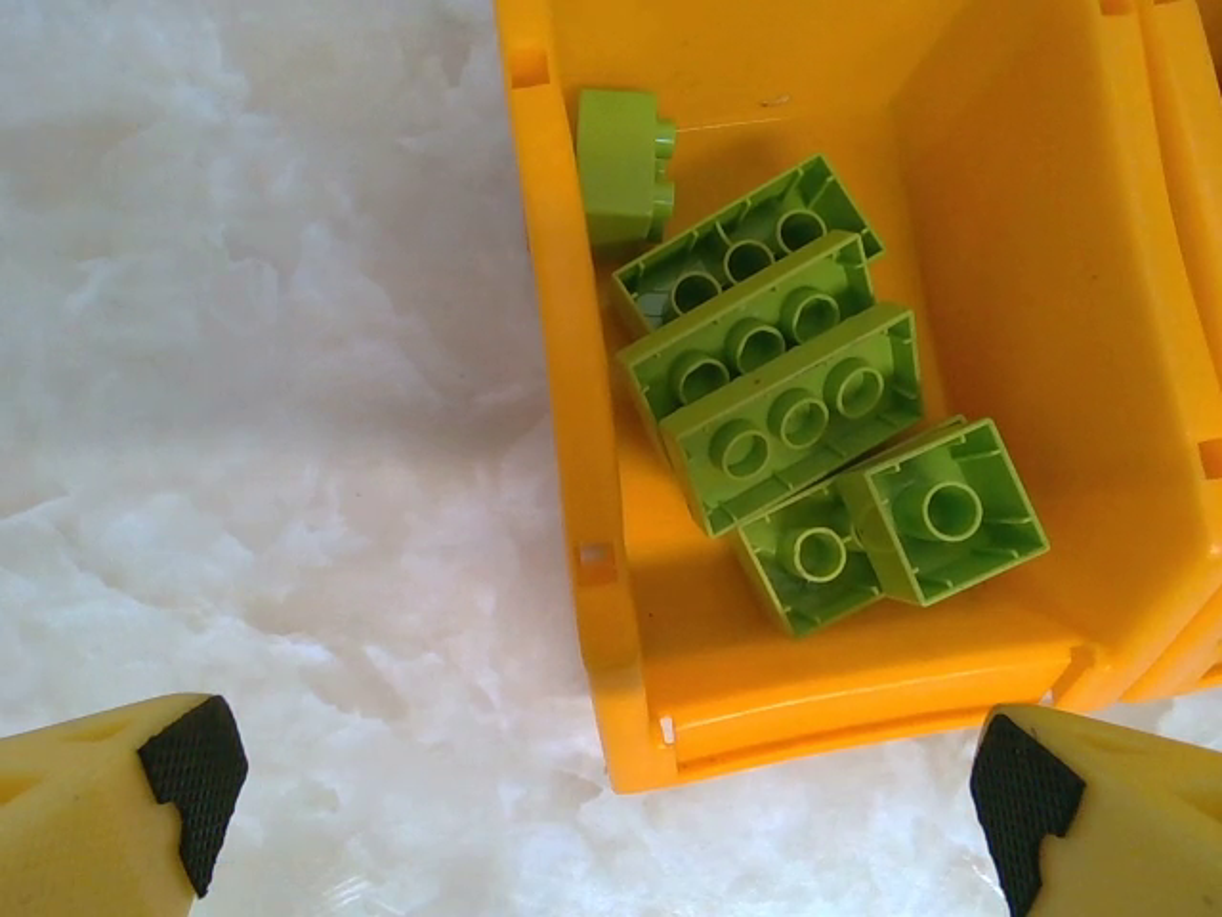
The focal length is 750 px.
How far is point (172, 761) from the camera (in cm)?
8.1
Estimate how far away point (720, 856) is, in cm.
20.0
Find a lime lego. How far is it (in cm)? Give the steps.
Position in the image: (802, 381)
Edges: (683, 481), (917, 357)
Size in pixels = √((917 - 683)² + (481 - 357)²) = 265 px
True size ≈ 6.5 cm
Depth = focal length · true size / size in pixels = 750 · 6.5 / 265 = 18.4 cm
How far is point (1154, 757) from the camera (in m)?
0.075
